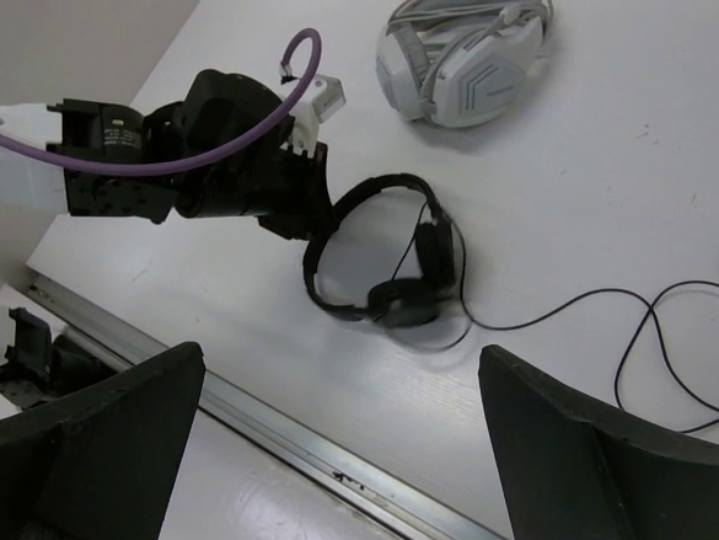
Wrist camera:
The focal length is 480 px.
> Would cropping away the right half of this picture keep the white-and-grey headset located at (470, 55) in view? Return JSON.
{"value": "no"}
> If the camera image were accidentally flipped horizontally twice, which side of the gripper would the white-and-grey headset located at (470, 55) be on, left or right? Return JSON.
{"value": "right"}
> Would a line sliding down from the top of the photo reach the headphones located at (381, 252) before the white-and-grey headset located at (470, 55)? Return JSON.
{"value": "no"}
